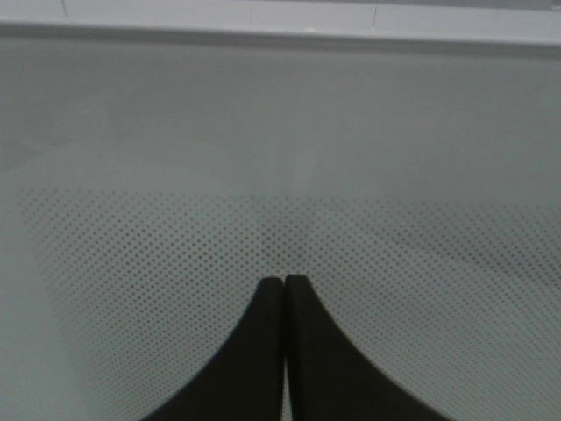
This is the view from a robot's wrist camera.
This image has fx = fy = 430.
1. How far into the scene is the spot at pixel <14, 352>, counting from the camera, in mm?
254 mm.
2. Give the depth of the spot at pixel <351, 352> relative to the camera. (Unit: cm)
8.0 cm.
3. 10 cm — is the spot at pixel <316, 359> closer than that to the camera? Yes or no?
Yes.
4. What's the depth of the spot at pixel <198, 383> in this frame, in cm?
7.2 cm.
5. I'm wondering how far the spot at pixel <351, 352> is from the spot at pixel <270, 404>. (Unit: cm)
2.2 cm.
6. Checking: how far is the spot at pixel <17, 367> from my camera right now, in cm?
25.9 cm.
